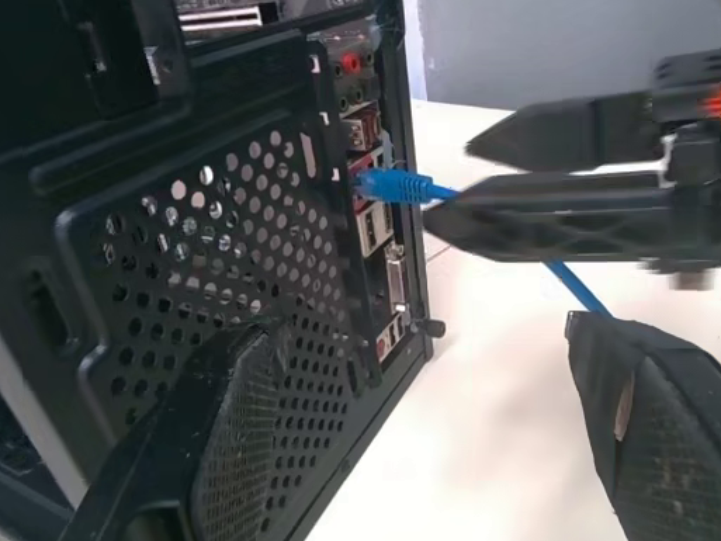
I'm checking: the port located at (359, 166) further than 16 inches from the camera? no
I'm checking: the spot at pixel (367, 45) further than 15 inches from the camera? no
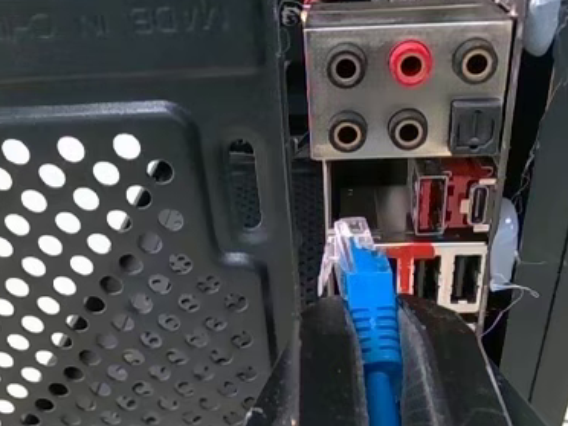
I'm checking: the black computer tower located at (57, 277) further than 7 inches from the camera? no
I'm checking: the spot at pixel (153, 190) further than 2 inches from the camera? yes
